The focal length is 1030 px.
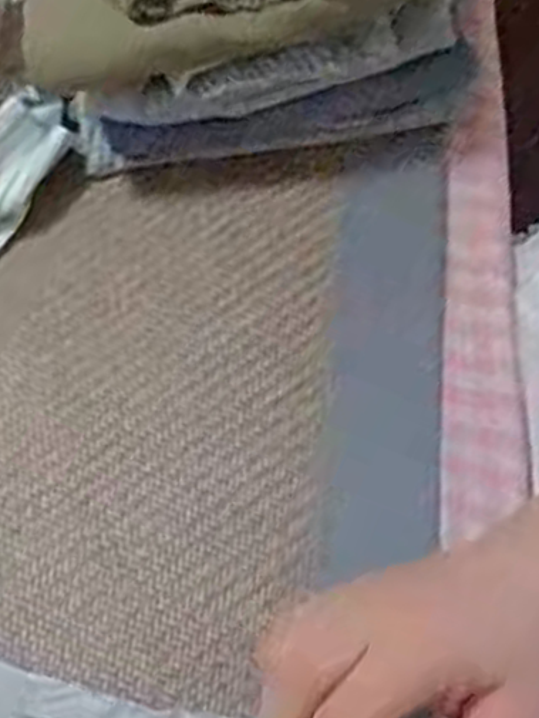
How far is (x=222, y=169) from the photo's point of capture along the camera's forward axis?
1.920 feet

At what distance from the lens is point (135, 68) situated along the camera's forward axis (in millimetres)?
511

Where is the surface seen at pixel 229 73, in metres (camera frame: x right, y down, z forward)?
(-0.020, -0.146, 0.519)

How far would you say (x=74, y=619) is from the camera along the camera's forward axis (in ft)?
1.573

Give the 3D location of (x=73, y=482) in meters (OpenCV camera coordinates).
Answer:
(-0.098, 0.061, 0.514)

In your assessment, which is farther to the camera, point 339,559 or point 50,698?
point 339,559

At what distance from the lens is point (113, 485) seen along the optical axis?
51.2cm

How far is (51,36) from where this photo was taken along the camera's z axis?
508mm

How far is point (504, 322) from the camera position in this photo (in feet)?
1.835

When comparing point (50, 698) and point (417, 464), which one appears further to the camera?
point (417, 464)

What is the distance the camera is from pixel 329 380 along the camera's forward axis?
531mm

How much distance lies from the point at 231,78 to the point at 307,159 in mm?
77

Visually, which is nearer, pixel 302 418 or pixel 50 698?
pixel 50 698

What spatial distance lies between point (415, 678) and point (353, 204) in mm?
295

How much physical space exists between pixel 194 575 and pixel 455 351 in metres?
0.182

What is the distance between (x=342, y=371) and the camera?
0.535 m

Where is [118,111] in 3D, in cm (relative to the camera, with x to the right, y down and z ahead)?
(-7.9, -12.9, 52.8)

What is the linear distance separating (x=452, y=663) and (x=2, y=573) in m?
0.236

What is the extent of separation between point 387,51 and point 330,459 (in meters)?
0.214

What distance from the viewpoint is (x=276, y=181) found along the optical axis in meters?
0.580

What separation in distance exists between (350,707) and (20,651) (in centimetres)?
19.3

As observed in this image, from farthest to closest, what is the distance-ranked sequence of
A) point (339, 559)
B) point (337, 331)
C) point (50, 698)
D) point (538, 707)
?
point (337, 331) → point (339, 559) → point (50, 698) → point (538, 707)

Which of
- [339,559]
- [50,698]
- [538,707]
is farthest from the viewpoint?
[339,559]
